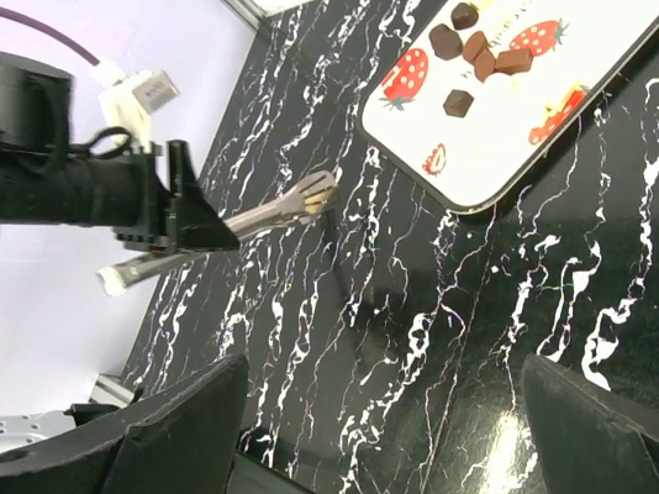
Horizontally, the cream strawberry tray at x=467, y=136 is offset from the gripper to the right.
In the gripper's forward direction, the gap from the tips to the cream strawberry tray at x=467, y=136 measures 15 in.
